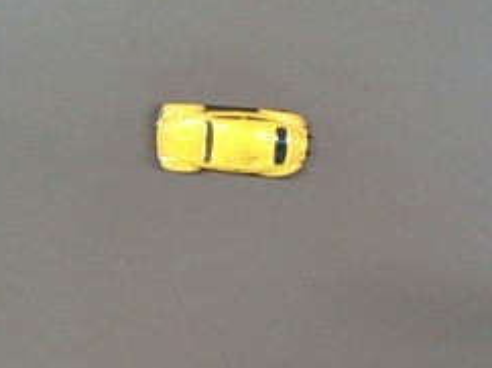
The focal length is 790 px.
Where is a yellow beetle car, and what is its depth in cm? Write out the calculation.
Position in the image: (230, 141)
Endpoints: (152, 136), (309, 144)
Size in the image = √((309 - 152)² + (144 - 136)²) = 157 px
Real size ≈ 10.9 cm
Depth = focal length × real size / size in the image = 790 × 10.9 / 157 = 54.8 cm
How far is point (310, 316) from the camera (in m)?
0.600
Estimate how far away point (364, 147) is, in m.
0.572
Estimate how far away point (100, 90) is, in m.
0.561
